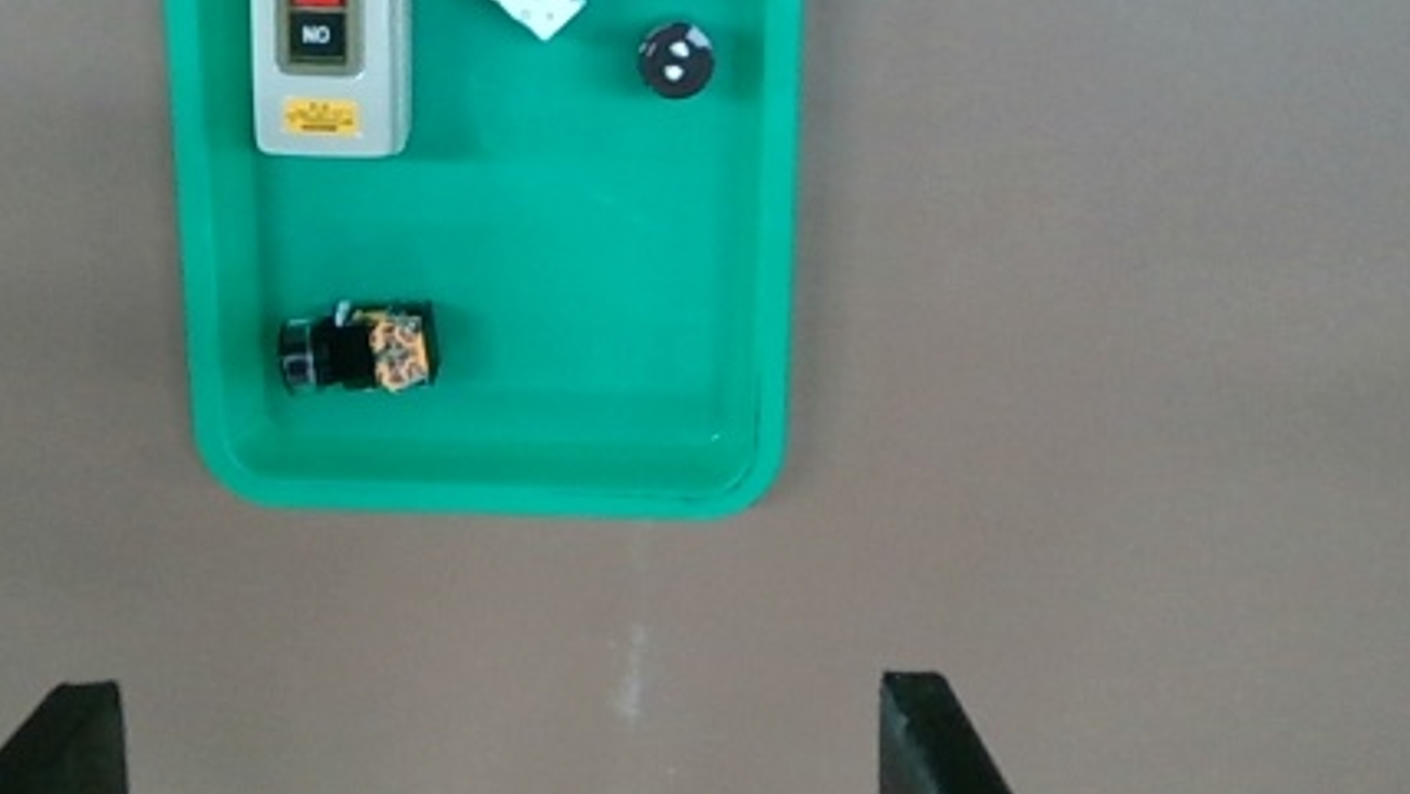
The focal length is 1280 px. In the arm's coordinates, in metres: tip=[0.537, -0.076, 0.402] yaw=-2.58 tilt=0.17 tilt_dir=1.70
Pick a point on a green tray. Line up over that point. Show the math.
Green tray: at (591, 228)
Going straight down, the gripper lands at: (629, 138)
Offset right in the image: about -0.018 m
Offset up in the image: about -0.040 m
Image right, in the arm's axes = (cos(yaw), sin(yaw)) = (cos(-2.58), sin(-2.58)) = (-0.846, -0.533)
Image up, in the arm's axes = (-sin(yaw), cos(yaw)) = (0.533, -0.846)
Move = offset right * image right + offset up * image up = -0.018 * (-0.846, -0.533) + (-0.040) * (0.533, -0.846) = (-0.006, 0.043) m
New position = tip + move = (0.537, -0.076) + (-0.006, 0.043) = (0.531, -0.033) m
Distance to move = sqrt((-0.006)^2 + 0.043^2) = 0.043 m
Lined up already (within 0.02 m)? 0.043 >= 0.02, so no
